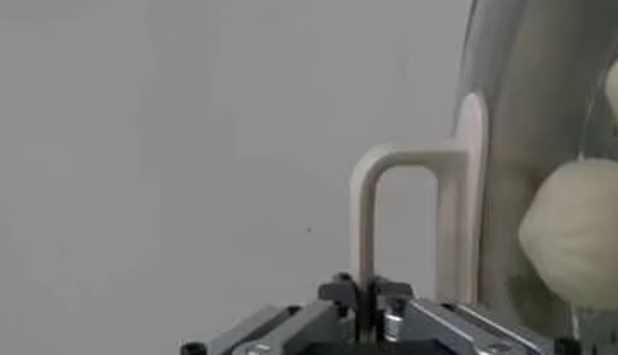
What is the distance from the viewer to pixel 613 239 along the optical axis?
25.4cm

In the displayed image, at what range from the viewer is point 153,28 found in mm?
525

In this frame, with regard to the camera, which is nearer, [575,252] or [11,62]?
[575,252]

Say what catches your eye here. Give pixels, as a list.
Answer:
- round glass lid [534, 59]

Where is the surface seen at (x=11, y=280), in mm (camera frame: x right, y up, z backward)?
(-299, -103, -582)

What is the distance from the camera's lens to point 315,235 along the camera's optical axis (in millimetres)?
554

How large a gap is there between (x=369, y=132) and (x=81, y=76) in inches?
10.94

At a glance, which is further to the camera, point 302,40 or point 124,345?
point 124,345

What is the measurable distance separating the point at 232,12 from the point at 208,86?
2.83 inches

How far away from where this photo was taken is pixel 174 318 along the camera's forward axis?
0.58m

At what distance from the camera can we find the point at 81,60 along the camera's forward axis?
53.5 centimetres

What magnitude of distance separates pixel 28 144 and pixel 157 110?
0.13m

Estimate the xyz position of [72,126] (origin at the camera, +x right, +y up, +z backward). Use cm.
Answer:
(-22.6, 5.0, -54.8)

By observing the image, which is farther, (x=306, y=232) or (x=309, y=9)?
(x=306, y=232)

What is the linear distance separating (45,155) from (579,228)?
485 millimetres

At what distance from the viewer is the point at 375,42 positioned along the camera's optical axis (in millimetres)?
517

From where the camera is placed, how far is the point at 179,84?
1.754 feet

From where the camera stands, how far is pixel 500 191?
31.3 centimetres
